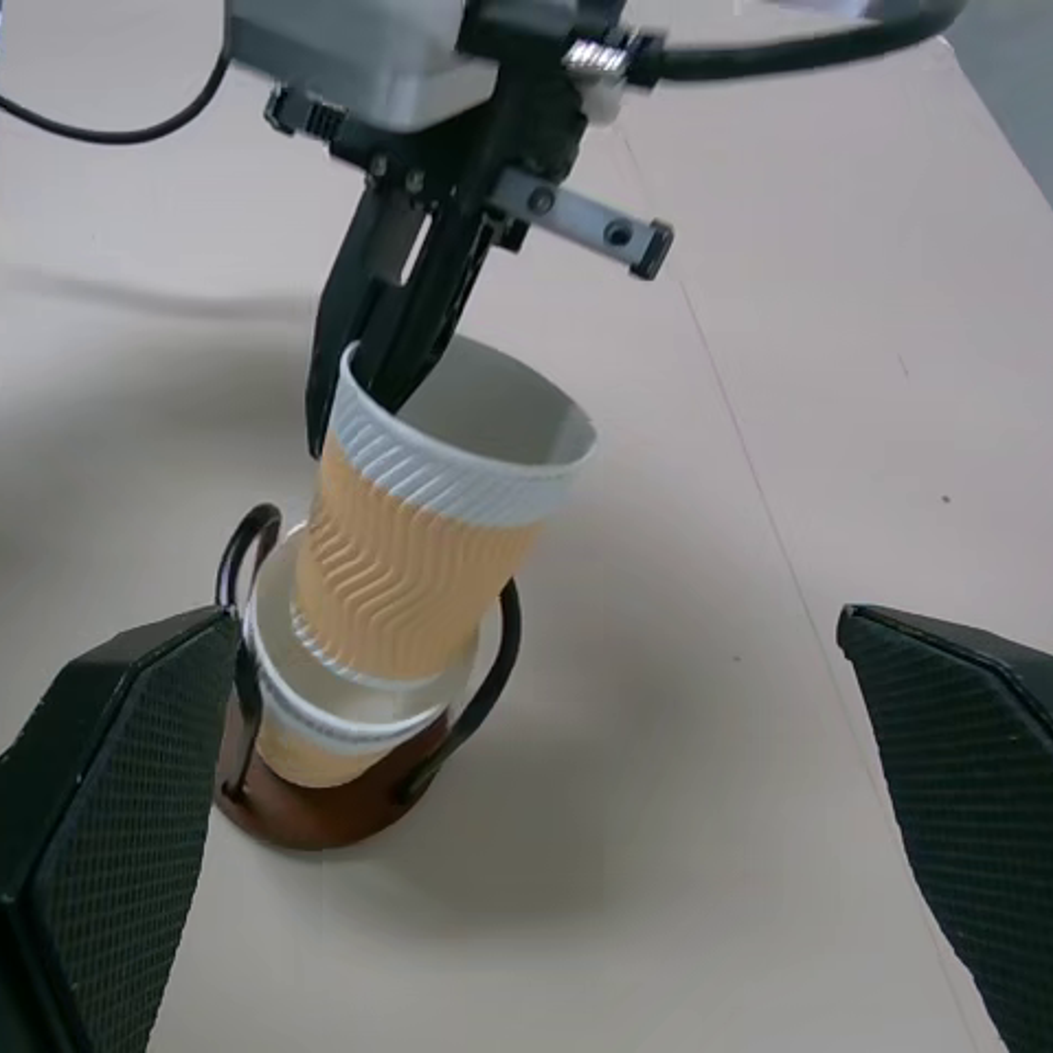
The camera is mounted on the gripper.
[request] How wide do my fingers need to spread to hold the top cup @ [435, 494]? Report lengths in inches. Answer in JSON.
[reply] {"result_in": 2.2}
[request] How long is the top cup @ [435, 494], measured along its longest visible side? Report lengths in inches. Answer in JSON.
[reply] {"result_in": 3.9}
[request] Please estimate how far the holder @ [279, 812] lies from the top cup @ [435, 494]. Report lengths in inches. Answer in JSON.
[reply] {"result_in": 7.4}
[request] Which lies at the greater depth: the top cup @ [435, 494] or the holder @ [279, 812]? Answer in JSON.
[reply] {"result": "holder"}
